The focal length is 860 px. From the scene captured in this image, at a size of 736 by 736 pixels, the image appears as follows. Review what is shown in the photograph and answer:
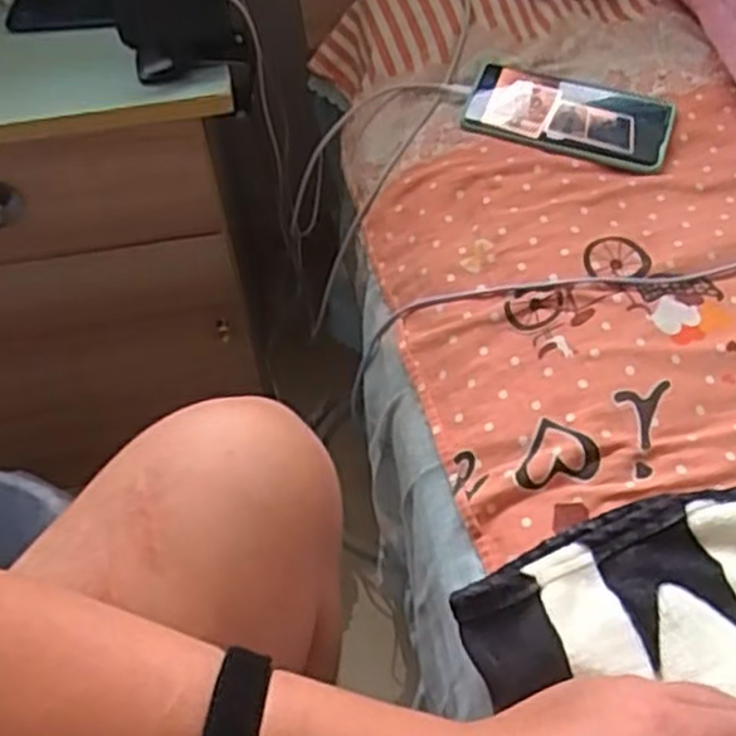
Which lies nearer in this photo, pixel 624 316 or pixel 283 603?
pixel 283 603

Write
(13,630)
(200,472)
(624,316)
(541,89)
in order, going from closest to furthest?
(13,630) → (200,472) → (624,316) → (541,89)

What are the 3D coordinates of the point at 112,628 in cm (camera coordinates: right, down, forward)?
(-9.8, 10.1, 34.7)

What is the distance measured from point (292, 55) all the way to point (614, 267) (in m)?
0.600

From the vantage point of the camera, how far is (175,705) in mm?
328

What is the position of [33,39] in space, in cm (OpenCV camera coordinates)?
(-27.7, -27.5, 74.6)

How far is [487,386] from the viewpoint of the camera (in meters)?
0.550

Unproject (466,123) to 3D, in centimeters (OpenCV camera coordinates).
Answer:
(8.1, -19.8, 69.0)

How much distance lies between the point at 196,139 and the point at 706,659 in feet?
1.746

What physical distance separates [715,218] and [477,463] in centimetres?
26.6

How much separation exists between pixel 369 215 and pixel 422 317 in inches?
5.04

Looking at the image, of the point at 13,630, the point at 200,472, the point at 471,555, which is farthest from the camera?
the point at 471,555

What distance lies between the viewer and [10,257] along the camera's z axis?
29.95 inches

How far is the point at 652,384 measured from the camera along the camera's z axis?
1.699 ft

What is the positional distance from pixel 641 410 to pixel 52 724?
34.9 cm

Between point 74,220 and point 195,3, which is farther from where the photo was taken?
point 74,220

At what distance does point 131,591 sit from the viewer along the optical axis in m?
0.392

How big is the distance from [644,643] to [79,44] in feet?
2.115

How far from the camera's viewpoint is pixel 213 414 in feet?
1.486

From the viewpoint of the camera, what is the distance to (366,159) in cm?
72.0

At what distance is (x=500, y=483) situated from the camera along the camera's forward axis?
1.661 ft

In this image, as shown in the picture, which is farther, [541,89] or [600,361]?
[541,89]

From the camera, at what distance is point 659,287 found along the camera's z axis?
0.565m
